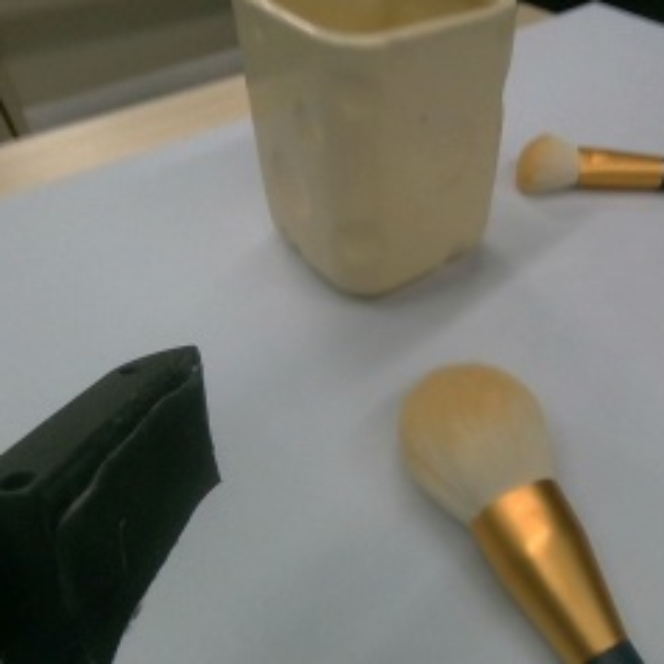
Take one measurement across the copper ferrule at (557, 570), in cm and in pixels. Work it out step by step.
Physical size ≈ 2.4 cm
Opposite edges: (511, 596), (589, 553)
Apparent size = √((589 - 511)² + (596 - 553)²) = 89 px
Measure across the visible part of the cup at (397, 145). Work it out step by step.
Physical size ≈ 9.4 cm
Opposite edges: (258, 145), (498, 145)
Apparent size = 498 - 258 = 240 px
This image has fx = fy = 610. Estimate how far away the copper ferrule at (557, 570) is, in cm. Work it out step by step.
Depth = focal length · physical size / apparent size = 610 · 2.4 / 89 = 16.4 cm
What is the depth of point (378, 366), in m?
0.23
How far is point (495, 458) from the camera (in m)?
0.17
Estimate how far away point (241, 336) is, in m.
0.24
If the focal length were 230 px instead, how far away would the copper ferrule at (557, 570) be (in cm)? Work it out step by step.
Depth = focal length · physical size / apparent size = 230 · 2.4 / 89 = 6.2 cm
